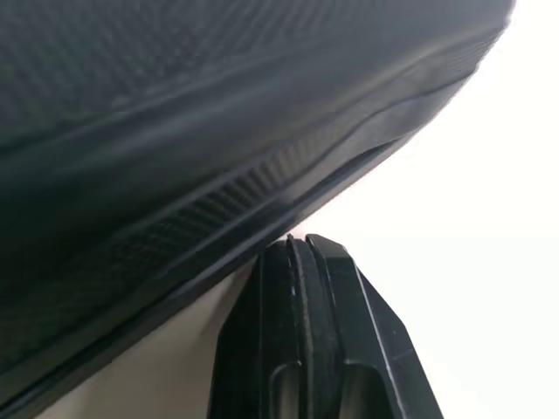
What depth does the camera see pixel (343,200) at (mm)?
Approximately 105 mm.

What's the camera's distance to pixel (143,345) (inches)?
Approximately 3.2 in.

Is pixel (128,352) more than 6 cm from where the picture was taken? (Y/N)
Y

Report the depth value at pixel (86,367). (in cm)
Roughly 7.4 cm from the viewpoint.

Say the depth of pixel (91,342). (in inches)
About 2.8 in.

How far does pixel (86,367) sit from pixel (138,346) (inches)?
Close to 0.4 in.

